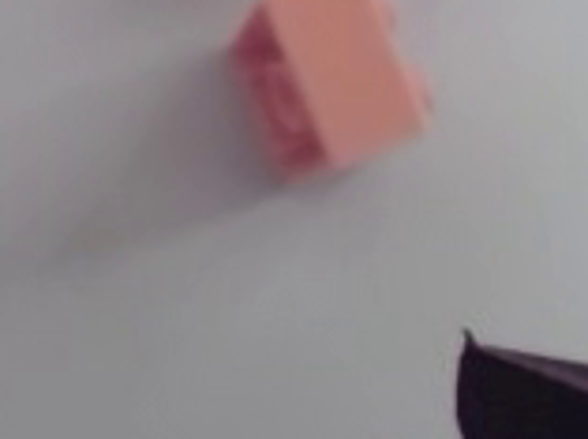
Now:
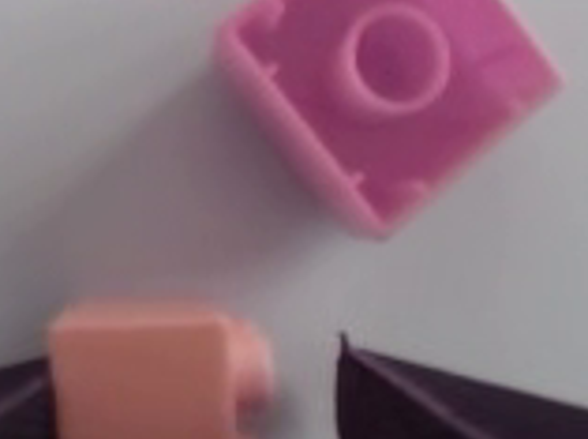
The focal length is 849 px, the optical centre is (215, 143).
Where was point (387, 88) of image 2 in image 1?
out of view
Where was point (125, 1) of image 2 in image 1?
out of view
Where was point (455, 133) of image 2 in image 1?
out of view
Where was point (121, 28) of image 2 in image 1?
out of view
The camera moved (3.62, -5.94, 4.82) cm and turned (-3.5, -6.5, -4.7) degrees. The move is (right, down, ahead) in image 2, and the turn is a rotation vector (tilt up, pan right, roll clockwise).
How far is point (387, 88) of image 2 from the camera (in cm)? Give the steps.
Same point in image 1: out of view, so can't triangulate
Depth ≈ 10.2 cm
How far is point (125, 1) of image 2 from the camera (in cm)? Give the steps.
Same point in image 1: out of view, so can't triangulate
Depth ≈ 12.0 cm
